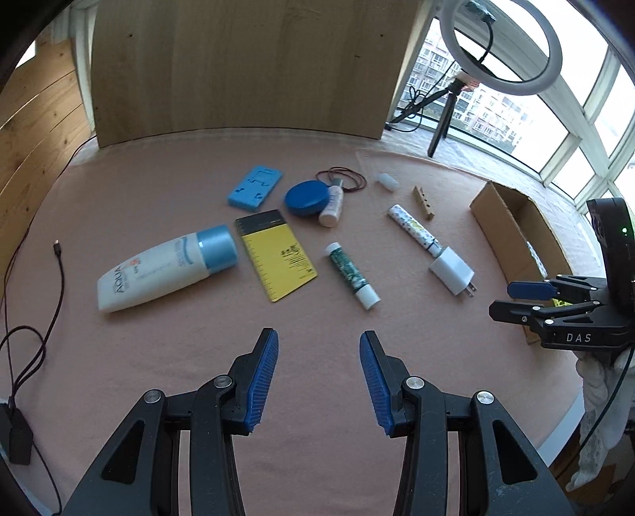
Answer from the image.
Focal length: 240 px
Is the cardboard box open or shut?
open
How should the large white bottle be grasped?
across its narrow width, around the middle
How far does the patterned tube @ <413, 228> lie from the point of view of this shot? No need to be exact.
27 centimeters.
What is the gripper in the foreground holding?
nothing
